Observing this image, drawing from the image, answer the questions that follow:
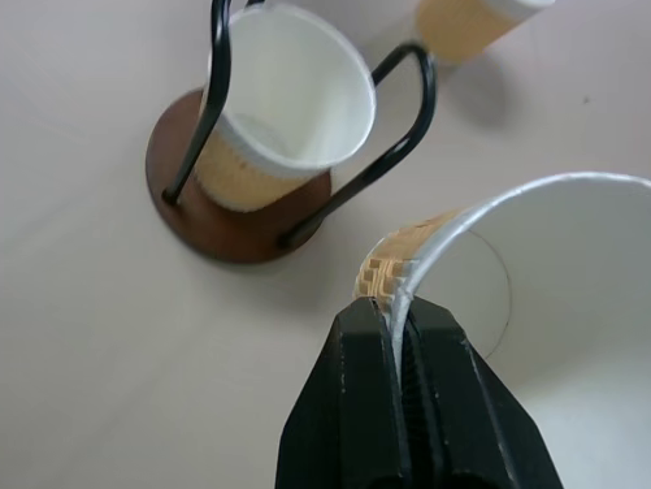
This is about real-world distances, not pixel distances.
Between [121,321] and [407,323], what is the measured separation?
210 mm

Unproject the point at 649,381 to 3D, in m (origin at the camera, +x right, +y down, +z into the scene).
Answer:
(0.072, 0.030, 0.111)

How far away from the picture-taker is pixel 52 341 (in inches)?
9.38

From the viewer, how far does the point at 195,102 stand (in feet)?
0.96

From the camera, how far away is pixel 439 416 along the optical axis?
6.2 centimetres

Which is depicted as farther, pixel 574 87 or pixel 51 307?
pixel 574 87

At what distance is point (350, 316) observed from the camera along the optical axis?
0.263 feet

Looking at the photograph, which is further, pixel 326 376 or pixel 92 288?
pixel 92 288

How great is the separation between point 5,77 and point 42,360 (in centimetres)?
14.1

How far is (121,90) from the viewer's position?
0.921ft

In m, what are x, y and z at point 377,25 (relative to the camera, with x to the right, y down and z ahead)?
(0.037, -0.158, 0.373)

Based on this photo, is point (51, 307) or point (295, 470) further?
point (51, 307)

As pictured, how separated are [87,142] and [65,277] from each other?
7.1 centimetres

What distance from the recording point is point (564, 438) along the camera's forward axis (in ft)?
0.39

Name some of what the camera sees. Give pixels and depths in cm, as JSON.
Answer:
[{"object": "tilted paper cup", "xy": [571, 377], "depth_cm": 13.1}]

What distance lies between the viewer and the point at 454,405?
0.208ft

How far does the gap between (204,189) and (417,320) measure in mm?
214

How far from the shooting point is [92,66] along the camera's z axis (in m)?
0.28
